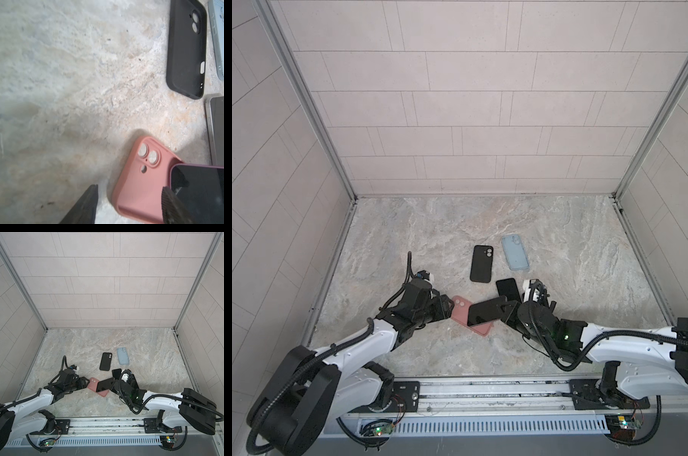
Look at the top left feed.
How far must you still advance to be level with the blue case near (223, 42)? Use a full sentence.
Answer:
The approach-axis offset between the TCP and the blue case near (223, 42) is 0.237 m.
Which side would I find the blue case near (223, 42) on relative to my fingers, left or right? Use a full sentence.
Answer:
Relative to my fingers, the blue case near (223, 42) is on my right.
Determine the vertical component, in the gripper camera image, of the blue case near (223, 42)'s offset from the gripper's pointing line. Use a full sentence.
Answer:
In the gripper's frame, the blue case near (223, 42) sits relative to its pointing line, up or down, at 0.105 m up.
